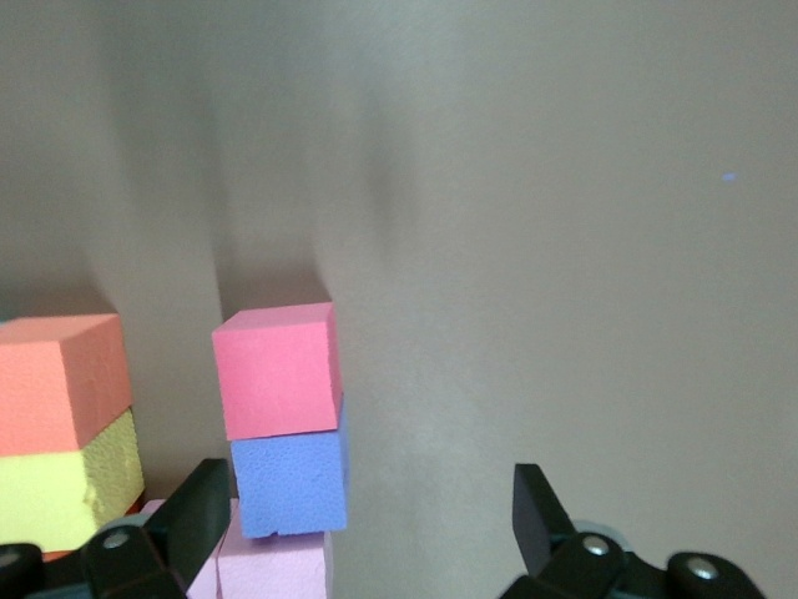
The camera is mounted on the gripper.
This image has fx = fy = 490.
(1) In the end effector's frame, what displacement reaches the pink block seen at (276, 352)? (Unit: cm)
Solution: left: 5.5 centimetres, then up: 3.1 centimetres, then forward: 8.5 centimetres
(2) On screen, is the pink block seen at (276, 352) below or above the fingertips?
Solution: above
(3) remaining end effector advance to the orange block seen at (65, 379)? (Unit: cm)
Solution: about 7.9 centimetres
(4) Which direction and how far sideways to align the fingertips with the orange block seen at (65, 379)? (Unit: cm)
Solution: left: 16.0 centimetres
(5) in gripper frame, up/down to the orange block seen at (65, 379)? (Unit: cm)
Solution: up: 1.7 centimetres
